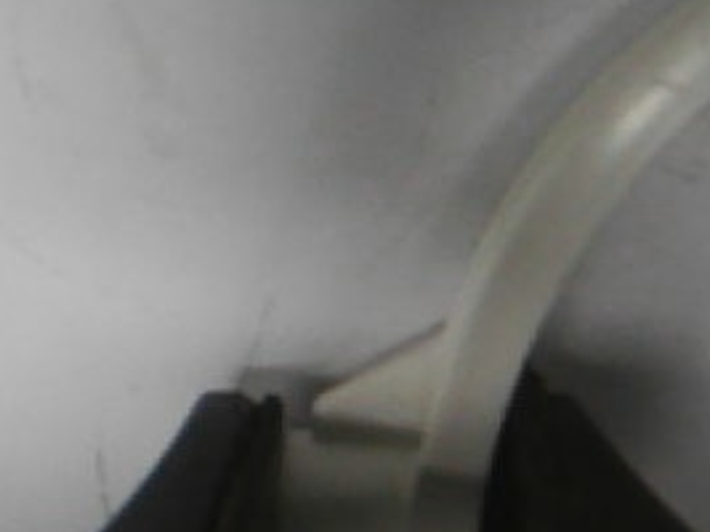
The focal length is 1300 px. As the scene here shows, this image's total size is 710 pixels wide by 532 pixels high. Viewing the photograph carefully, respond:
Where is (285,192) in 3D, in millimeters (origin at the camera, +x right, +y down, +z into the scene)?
(-7, -7, 125)

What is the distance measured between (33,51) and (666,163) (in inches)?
2.40

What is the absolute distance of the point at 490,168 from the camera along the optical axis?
0.123 meters

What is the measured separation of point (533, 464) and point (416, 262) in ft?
0.087

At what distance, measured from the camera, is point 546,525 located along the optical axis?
0.097m

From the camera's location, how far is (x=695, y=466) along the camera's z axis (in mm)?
126

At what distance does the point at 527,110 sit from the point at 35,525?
6.4cm

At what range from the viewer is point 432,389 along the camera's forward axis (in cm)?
11.9

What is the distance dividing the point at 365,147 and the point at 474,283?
17mm

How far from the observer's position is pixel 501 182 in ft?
0.402

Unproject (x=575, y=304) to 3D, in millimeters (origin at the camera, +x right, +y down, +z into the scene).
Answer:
(21, 4, 124)

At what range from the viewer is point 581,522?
95 millimetres

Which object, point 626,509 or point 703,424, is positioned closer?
point 626,509

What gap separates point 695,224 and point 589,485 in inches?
1.26

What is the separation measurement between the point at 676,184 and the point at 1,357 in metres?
0.068

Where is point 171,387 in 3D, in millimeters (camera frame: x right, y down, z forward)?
(-18, 12, 129)

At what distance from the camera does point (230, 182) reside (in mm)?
125

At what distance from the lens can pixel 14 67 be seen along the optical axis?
0.411ft

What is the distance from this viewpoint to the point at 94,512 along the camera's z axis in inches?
5.19

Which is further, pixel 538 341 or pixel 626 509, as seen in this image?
pixel 538 341
